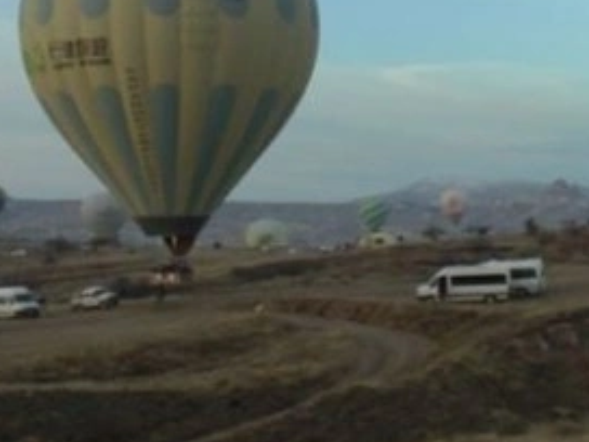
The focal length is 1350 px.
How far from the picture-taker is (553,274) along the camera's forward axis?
74.9 metres

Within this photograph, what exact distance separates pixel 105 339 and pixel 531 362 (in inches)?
697

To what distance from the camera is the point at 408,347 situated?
5092 centimetres

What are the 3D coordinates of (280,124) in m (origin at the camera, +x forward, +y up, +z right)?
(59.45, 4.26, -0.62)

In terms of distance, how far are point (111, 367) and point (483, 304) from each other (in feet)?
57.8

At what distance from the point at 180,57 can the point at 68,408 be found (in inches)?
713

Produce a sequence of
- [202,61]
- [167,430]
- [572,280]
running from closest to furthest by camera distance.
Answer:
[167,430] < [202,61] < [572,280]

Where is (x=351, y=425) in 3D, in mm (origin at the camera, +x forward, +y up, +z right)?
(37922, -5656, 1595)

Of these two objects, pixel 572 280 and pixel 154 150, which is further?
pixel 572 280

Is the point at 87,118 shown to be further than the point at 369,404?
Yes

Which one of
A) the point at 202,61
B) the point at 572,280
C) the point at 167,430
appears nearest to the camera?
the point at 167,430

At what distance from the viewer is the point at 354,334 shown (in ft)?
180

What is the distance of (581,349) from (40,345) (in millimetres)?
21307

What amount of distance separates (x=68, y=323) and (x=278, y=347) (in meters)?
16.2

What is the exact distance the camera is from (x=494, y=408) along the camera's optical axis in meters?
40.5

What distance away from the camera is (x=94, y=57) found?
180 ft

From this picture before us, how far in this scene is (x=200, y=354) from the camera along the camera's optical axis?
51508 millimetres

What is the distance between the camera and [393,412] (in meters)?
39.3

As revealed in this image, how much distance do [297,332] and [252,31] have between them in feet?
40.8

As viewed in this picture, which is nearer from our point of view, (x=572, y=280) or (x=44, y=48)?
(x=44, y=48)

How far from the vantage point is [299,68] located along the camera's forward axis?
5864 cm

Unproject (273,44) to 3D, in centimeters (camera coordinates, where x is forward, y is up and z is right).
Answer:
(5610, 739, -86)

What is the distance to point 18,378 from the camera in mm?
46340
